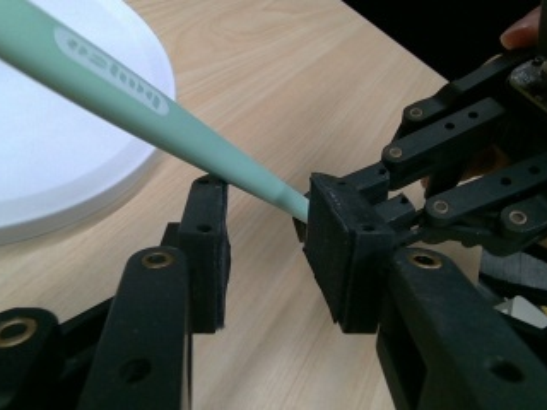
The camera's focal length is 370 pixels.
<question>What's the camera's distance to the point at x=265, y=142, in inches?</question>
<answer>9.4 inches.</answer>
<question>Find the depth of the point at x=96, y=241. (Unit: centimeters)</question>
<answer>15.3 centimeters.</answer>
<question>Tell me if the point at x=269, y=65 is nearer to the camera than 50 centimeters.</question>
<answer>Yes.</answer>
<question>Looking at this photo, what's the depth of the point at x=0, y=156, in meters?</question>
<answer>0.142 meters.</answer>
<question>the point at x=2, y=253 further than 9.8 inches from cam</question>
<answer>No.</answer>
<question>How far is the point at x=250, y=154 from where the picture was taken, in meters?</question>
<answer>0.226 meters.</answer>
